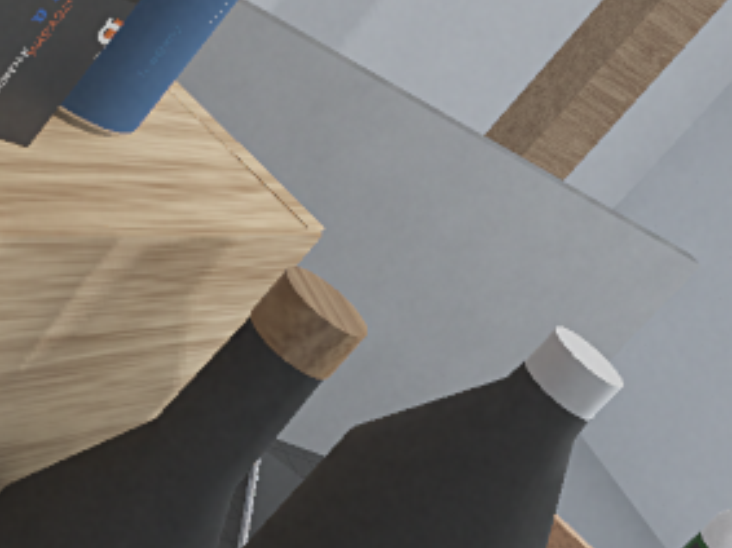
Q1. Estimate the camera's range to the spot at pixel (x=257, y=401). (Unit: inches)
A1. 20.5

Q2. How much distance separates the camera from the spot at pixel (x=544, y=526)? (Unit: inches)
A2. 25.3

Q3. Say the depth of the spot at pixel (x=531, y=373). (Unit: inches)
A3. 25.0

